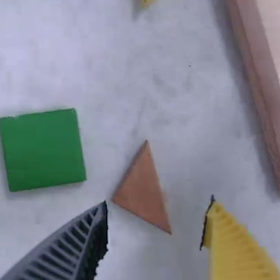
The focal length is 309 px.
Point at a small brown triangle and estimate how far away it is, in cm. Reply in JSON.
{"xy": [143, 190], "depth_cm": 14.8}
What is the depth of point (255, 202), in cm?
15.5
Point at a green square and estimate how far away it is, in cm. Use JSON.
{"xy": [42, 149], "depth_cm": 14.0}
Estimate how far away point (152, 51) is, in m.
0.148
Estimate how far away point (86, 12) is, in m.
0.146
